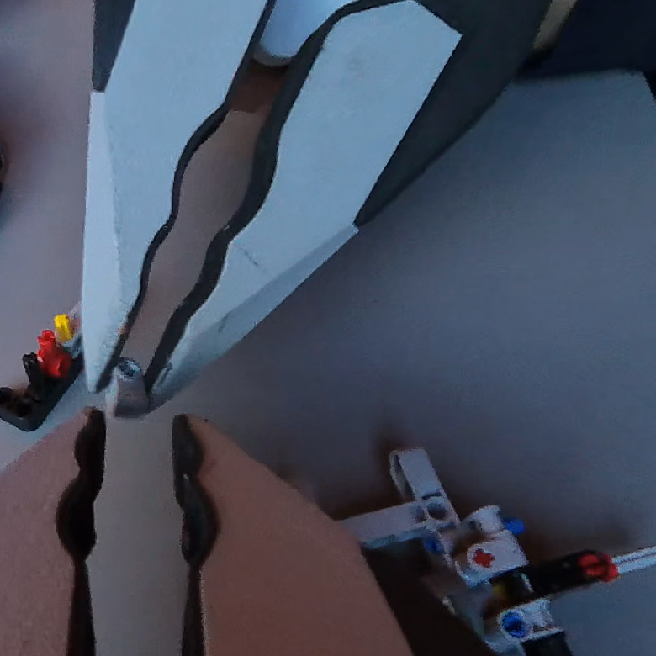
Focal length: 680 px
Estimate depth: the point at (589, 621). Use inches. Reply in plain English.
From the viewpoint of this photo, the point at (589, 621) is 7.4 inches away.
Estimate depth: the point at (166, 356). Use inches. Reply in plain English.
From the viewpoint of this photo, the point at (166, 356) is 6.2 inches away.
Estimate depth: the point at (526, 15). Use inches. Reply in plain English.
From the viewpoint of this photo, the point at (526, 15) is 6.6 inches away.
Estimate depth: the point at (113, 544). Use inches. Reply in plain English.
From the viewpoint of this photo, the point at (113, 544) is 6.8 inches away.
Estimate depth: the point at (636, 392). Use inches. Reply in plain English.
From the viewpoint of this photo, the point at (636, 392) is 9.3 inches away.
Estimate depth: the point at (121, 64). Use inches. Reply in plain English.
From the viewpoint of this photo, the point at (121, 64) is 5.8 inches away.
